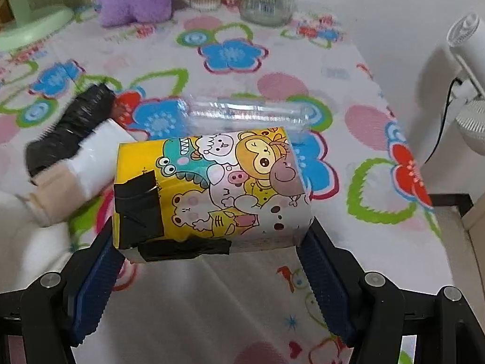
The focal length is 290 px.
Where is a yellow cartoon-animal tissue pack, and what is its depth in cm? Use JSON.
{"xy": [189, 197], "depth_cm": 10.5}
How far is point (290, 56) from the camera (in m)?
0.336
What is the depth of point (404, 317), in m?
0.054
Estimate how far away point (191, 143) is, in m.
0.120
